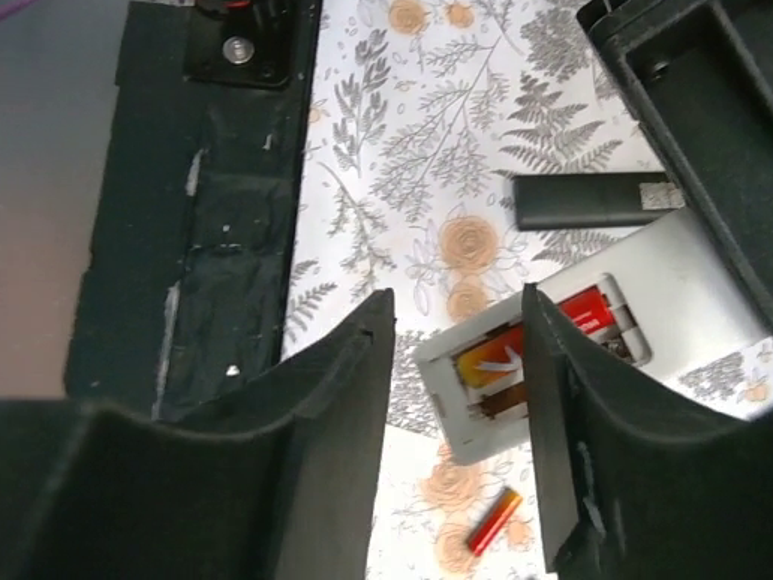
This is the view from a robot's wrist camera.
Prompt: the red-orange battery at <495, 520> less than 20in from the end effector fingertips
Response: Yes.

